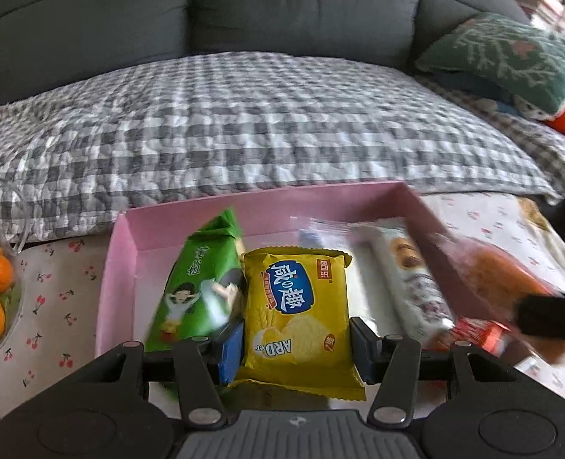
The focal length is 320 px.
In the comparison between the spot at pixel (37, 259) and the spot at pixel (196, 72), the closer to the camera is the spot at pixel (37, 259).
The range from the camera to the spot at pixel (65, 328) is 0.194 m.
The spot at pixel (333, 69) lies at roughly 0.590 m from the camera.
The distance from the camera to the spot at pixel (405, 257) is 0.223 m.
